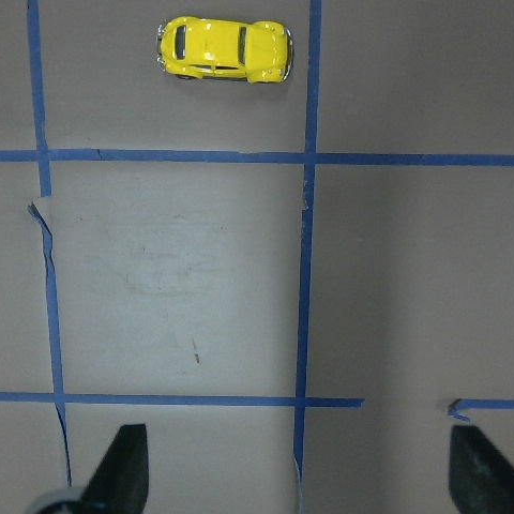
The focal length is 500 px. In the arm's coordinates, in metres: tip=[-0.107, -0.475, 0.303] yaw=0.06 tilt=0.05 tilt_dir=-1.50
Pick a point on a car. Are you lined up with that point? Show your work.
Car: pixel (224, 50)
Going straight down, the gripper lands at: (271, 267)
Gap right in the picture ≈ -0.036 m
Gap up in the picture ≈ 0.186 m
Picture right, in the arm's axes = (cos(yaw), sin(yaw)) = (cos(0.06), sin(0.06)) = (0.998, 0.060)
Picture up, in the arm's axes = (-sin(yaw), cos(yaw)) = (-0.060, 0.998)
Move = gap right × picture right + gap up × picture up = -0.036 × (0.998, 0.060) + 0.186 × (-0.060, 0.998) = (-0.047, 0.183) m
New position = tip + move = (-0.107, -0.475) + (-0.047, 0.183) = (-0.154, -0.292) m
Length of the move = √((-0.047)² + 0.183²) = 0.189 m
Lined up (within 0.02 m)? 0.189 ≥ 0.02, so no
